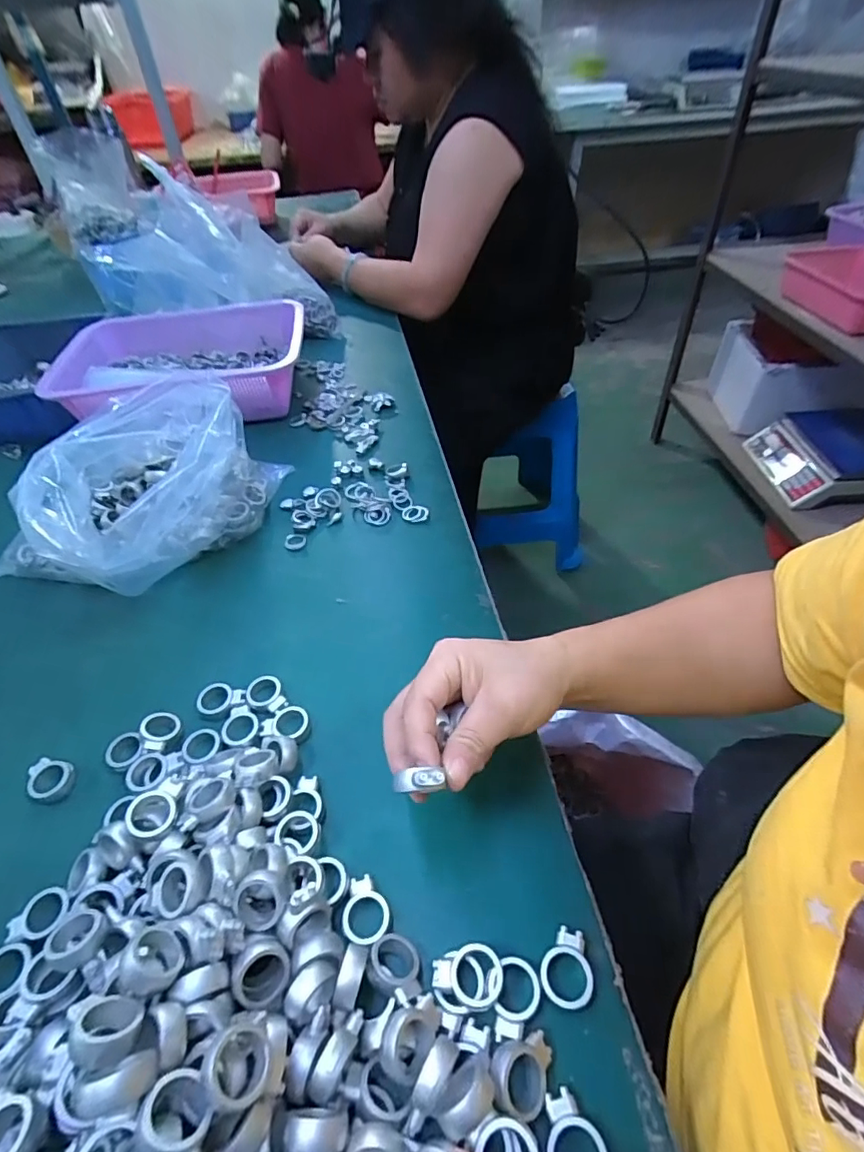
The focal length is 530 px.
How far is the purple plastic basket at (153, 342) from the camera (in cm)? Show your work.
Endpoints: (39, 379), (293, 379)
Real size ~ 32.8 cm
Size in pixels = 293 - 39 = 254 px
Depth = focal length * real size / size in pixels = 530 * 32.8 / 254 = 68.4 cm
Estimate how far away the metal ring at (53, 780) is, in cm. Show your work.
Endpoints: (26, 781), (74, 780)
Real size ~ 3.3 cm
Size in pixels = sqrt((74 - 26)**2 + (781 - 780)**2) = 48 px
Depth = focal length * real size / size in pixels = 530 * 3.3 / 48 = 36.4 cm
